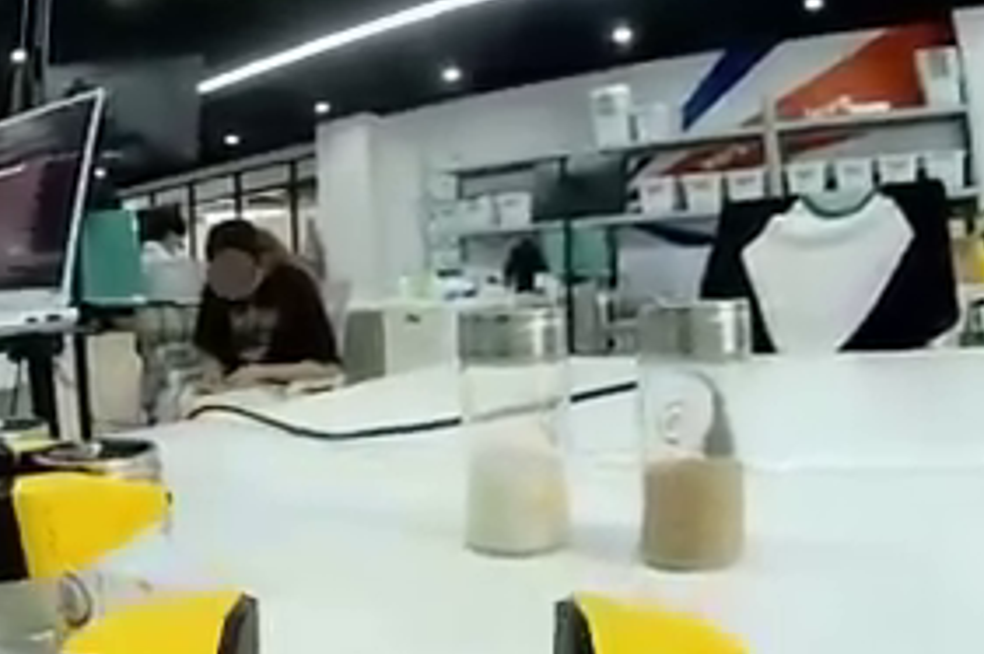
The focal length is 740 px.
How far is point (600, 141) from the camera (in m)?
5.388
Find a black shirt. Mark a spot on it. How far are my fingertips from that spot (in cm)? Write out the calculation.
Where the fingertips would meet: pixel (465, 569), depth: about 12.8 cm
Black shirt: pixel (278, 323), depth: about 233.9 cm
Forward = object depth - fingertip depth = 233.9 - 12.8 = 221.1 cm
Right of the fingertips: about -41.3 cm
Down from the fingertips: about 12.1 cm
Total distance = sqrt(forward^2 + right^2 + down^2) = sqrt(221.1^2 + (-41.3)^2 + 12.1^2) = 225.2 cm
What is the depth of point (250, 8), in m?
4.833
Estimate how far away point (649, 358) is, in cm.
31.9
